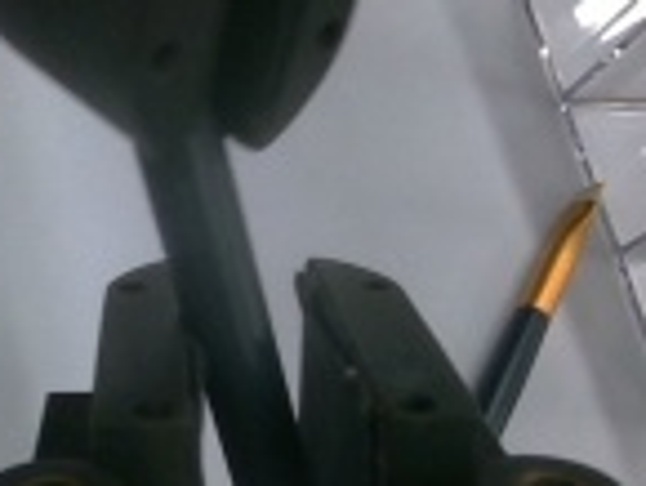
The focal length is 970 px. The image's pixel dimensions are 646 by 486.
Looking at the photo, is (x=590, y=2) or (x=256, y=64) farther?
(x=590, y=2)

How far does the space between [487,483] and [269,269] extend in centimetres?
12.8

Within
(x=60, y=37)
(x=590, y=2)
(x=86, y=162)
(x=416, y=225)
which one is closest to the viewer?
(x=60, y=37)

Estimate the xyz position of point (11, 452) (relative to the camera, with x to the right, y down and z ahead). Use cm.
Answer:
(-5.4, 3.6, 16.0)

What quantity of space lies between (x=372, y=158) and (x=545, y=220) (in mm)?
44

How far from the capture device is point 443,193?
0.224 metres

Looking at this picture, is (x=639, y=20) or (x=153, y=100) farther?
(x=639, y=20)

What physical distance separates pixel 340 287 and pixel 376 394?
0.021 metres

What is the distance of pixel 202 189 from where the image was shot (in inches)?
3.37

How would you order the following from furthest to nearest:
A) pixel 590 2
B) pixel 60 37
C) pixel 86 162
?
pixel 590 2 > pixel 86 162 > pixel 60 37

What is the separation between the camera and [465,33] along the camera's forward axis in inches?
9.81

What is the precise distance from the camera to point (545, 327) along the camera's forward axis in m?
0.212

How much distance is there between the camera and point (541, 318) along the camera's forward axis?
0.211 m

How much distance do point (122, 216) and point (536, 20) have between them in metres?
0.126

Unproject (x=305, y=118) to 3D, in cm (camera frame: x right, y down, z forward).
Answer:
(-0.5, -2.8, 21.8)

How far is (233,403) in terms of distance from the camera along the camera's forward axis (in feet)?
0.267

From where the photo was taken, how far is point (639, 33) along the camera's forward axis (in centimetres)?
22.7

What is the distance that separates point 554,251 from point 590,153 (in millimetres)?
32

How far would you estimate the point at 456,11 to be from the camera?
0.825 feet

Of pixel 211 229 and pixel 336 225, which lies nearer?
pixel 211 229

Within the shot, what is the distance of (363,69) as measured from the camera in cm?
23.1

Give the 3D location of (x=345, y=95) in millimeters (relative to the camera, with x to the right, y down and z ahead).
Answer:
(4, -33, 225)
